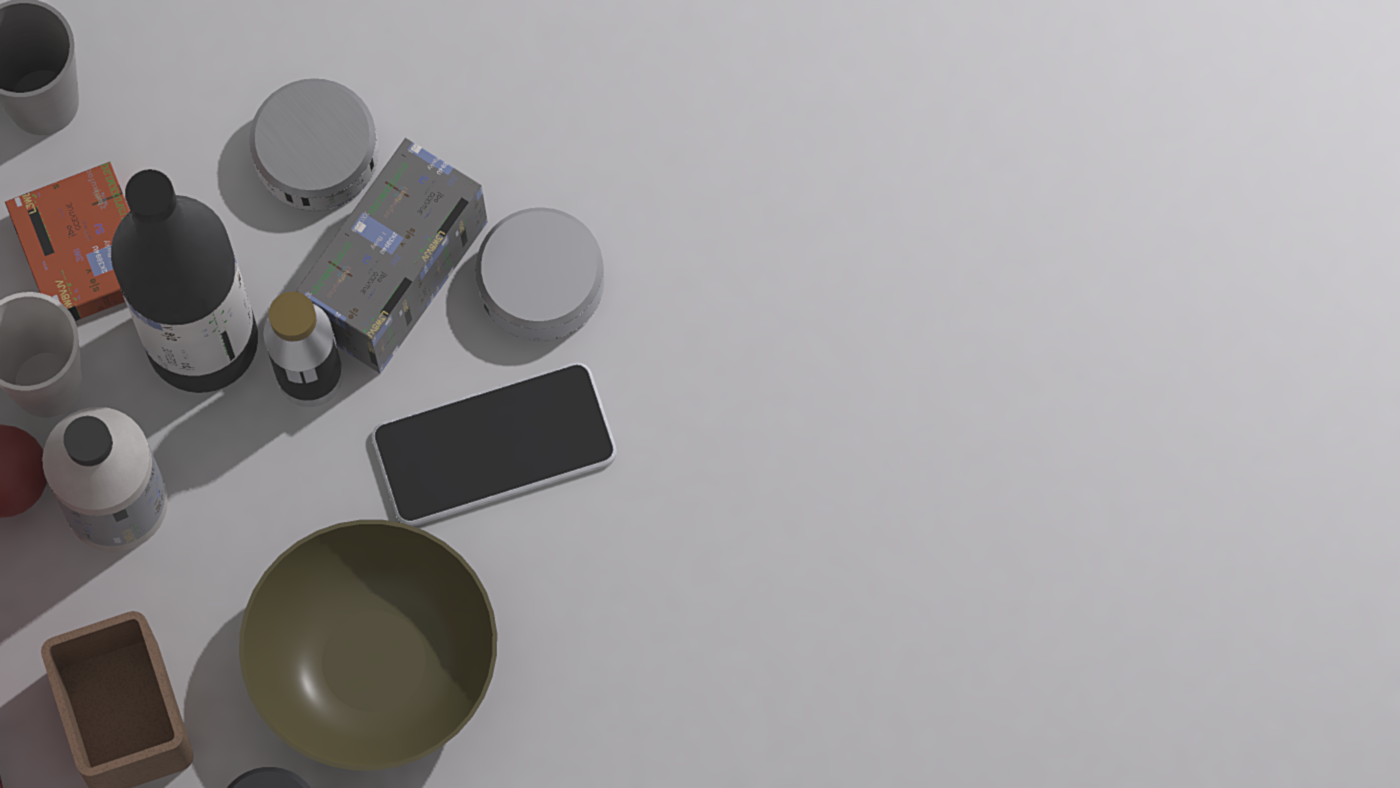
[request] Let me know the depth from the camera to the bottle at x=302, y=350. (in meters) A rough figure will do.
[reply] That's 3.3m.
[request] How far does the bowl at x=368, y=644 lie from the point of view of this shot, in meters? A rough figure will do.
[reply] Estimated at 3.4m.
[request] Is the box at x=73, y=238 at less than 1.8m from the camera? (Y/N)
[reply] N.
